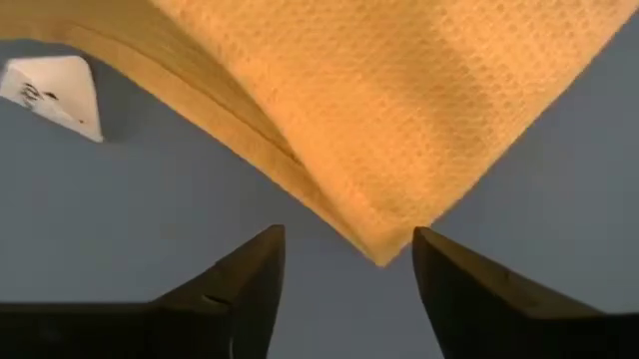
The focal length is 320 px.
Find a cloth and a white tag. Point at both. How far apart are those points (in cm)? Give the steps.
Cloth: at (371, 96), depth ≈ 11.5 cm
White tag: at (47, 83), depth ≈ 12.8 cm
Offset in the image plane ≈ 12.8 cm
Depth offset = 12.8 - 11.5 = 1.3 cm
Distance = √(offset in the image plane² + depth offset²) = √(12.8² + 1.3²) = 12.9 cm
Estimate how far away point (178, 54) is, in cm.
12.5
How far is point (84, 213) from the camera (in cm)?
14.5
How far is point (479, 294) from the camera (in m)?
0.069
